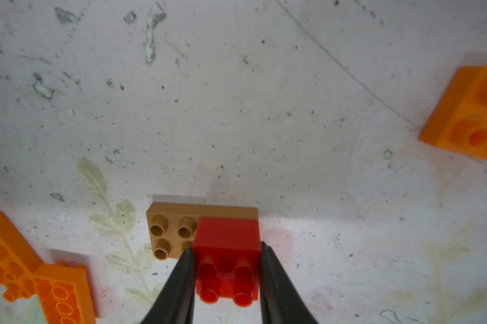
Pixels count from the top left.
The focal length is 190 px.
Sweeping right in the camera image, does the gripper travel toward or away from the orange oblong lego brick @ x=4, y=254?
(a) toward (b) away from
(b) away from
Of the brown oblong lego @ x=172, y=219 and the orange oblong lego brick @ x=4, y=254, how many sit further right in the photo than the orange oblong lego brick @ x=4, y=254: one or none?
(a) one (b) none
(a) one
